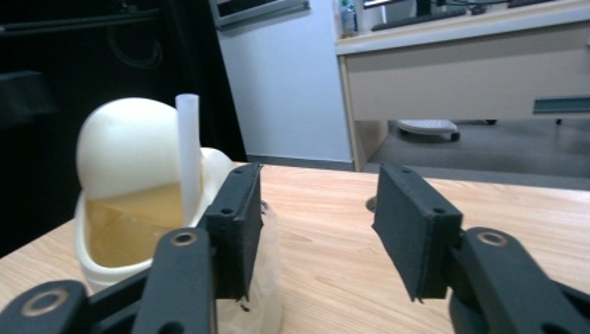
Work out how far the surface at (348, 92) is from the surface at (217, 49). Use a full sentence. In the real scene, the surface at (348, 92) and the surface at (217, 49) are separated by 0.71 metres, point to point.
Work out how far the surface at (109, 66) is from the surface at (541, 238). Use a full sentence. In the real scene, the surface at (109, 66) and the surface at (541, 238) are separated by 1.65 metres, point to point.
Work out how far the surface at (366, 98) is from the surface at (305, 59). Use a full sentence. In the real scene, the surface at (366, 98) and the surface at (305, 59) are separated by 0.38 metres, point to point.
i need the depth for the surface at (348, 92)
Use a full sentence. From the viewpoint of this photo, the surface at (348, 92) is 1.51 metres away.
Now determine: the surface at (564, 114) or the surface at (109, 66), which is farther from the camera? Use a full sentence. Between the surface at (564, 114) and the surface at (109, 66), the more distant from the lens is the surface at (109, 66).
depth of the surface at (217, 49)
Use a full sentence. The z-distance from the camera to the surface at (217, 49) is 1.56 metres.
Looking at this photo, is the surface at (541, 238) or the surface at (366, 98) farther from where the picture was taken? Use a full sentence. Of the pair the surface at (541, 238) and the surface at (366, 98), the one farther out is the surface at (366, 98).
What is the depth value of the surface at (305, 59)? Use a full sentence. The distance from the camera to the surface at (305, 59) comes out to 1.56 metres.
